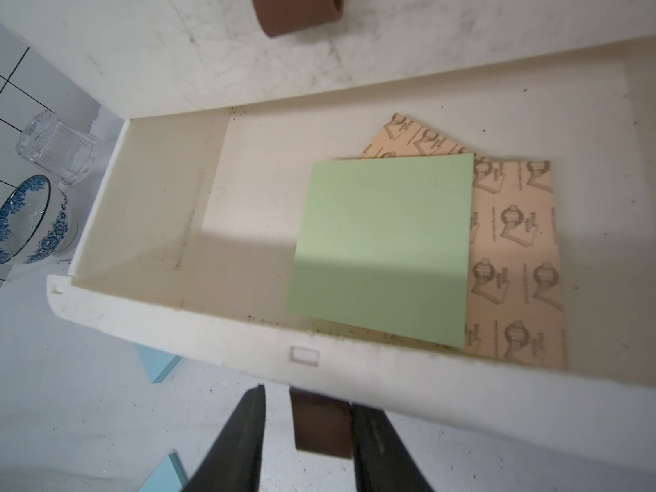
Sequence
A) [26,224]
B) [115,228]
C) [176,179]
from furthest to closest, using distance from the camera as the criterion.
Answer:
[26,224], [176,179], [115,228]

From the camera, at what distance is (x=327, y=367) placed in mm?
76

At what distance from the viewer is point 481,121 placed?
0.420ft

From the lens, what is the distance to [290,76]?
97mm

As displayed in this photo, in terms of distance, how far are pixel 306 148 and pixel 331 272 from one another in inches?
2.95

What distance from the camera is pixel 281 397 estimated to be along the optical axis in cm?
21.9

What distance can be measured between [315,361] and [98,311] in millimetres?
92

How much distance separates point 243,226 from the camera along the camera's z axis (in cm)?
16.3

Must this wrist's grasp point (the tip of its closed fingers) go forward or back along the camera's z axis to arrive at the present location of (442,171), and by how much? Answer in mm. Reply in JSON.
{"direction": "forward", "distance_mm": 23}

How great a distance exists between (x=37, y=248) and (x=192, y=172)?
0.321m

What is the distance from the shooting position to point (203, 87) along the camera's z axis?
0.107 meters

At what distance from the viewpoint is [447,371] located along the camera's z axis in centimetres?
6.9

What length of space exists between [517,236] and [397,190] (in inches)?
1.84

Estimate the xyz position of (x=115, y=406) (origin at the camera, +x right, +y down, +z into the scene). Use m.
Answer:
(-0.215, 0.151, 0.260)

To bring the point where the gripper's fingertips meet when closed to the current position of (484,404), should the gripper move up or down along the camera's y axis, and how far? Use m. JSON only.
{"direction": "up", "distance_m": 0.017}

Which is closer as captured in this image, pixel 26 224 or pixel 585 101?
pixel 585 101

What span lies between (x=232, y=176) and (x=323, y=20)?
0.123 m

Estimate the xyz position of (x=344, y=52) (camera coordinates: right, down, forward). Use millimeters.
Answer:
(5, -56, 87)

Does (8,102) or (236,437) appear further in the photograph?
(8,102)

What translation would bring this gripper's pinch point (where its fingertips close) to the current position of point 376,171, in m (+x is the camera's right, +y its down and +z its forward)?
(0.029, -0.082, 0.033)

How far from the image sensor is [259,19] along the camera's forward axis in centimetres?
6.7

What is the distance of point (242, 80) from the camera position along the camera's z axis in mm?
102

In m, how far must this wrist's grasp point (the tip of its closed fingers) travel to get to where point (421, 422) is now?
0.130

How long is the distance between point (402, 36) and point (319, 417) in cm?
10.9

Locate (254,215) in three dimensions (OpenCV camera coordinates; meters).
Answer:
(-0.045, -0.017, 0.162)

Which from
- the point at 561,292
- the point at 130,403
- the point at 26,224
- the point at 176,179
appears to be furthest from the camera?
the point at 26,224

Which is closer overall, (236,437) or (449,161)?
(236,437)
